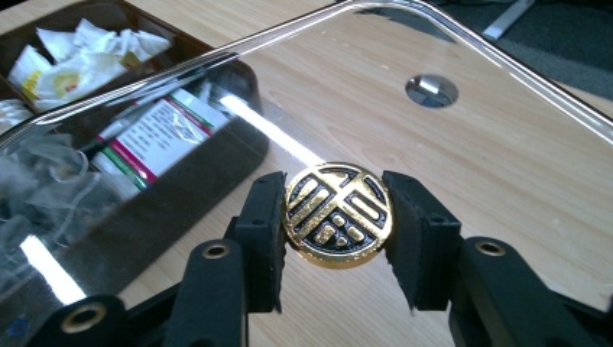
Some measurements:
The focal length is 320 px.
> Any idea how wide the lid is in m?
Roughly 0.050 m
